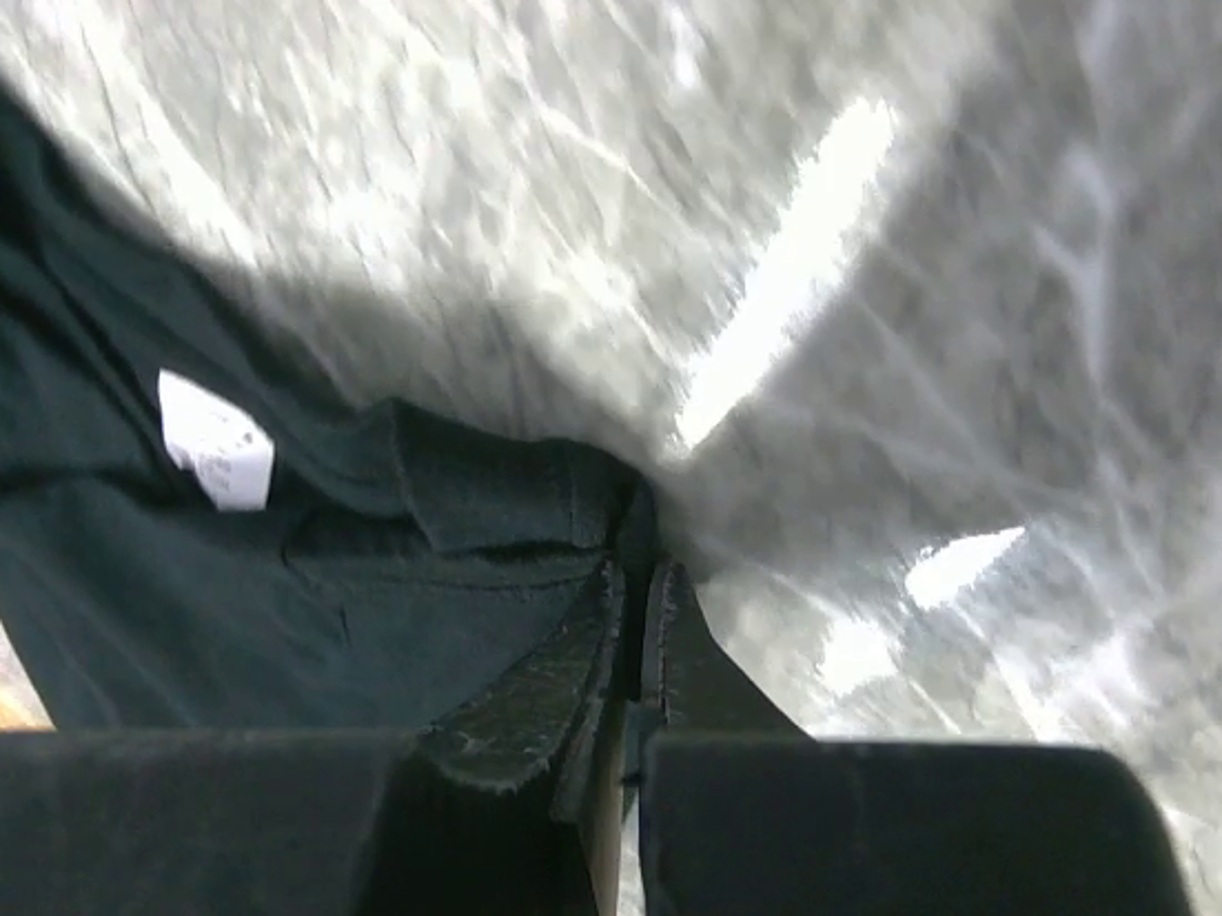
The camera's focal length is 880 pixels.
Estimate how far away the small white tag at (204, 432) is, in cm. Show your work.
True size: about 3.4 cm
Opposite edges: (158, 386), (268, 495)
Size in pixels = sqrt((268 - 158)^2 + (495 - 386)^2) = 155 px
Distance from the camera = focal length * true size / size in pixels = 880 * 3.4 / 155 = 19.3 cm
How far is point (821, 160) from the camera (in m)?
0.10
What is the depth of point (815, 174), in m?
0.10
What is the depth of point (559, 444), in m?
0.15
